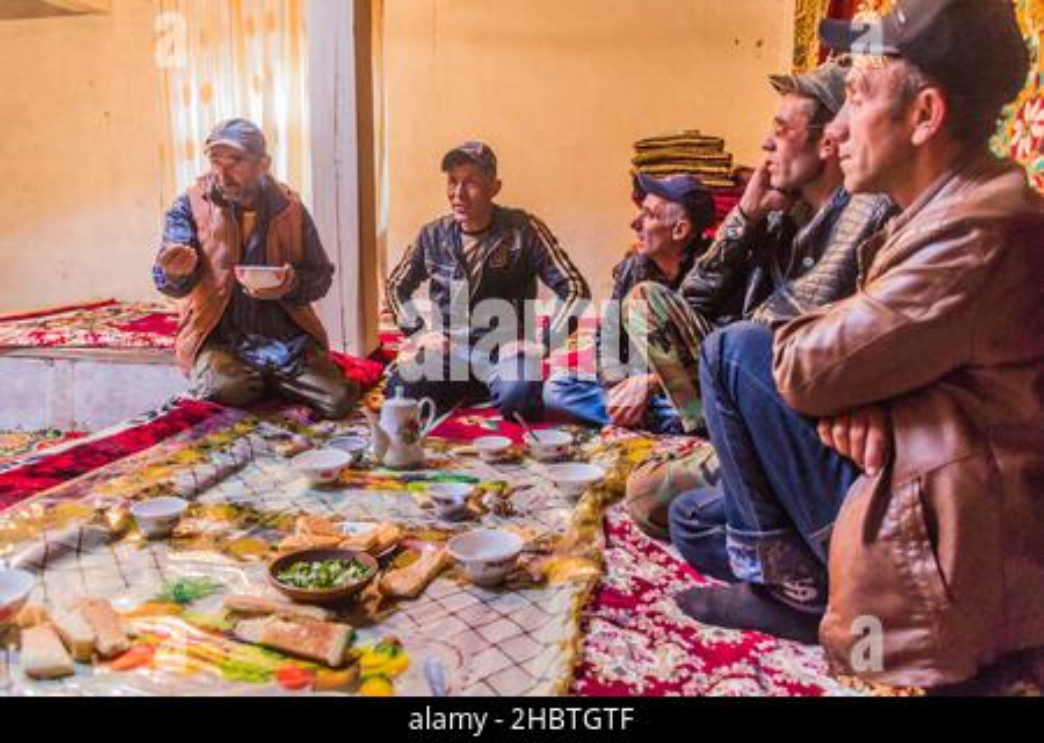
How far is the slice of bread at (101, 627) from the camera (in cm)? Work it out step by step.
Edges: (89, 596), (113, 657)
True span ~ 12.2 cm
Span in the image = sqrt((113 - 89)**2 + (657 - 596)**2) = 66 px
Focal length ~ 800 px
Depth = focal length * true span / span in the image = 800 * 12.2 / 66 = 147.9 cm
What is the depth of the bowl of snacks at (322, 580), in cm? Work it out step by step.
Edges: (267, 572), (377, 572)
True span ~ 23.1 cm
Span in the image = 377 - 267 = 110 px
Depth = focal length * true span / span in the image = 800 * 23.1 / 110 = 168.0 cm
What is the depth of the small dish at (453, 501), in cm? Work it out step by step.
Edges: (427, 491), (473, 491)
True span ~ 12.1 cm
Span in the image = 473 - 427 = 46 px
Depth = focal length * true span / span in the image = 800 * 12.1 / 46 = 210.4 cm
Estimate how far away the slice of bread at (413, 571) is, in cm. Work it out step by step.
Edges: (383, 595), (447, 553)
True span ~ 16.7 cm
Span in the image = sqrt((447 - 383)**2 + (595 - 553)**2) = 77 px
Depth = focal length * true span / span in the image = 800 * 16.7 / 77 = 173.5 cm
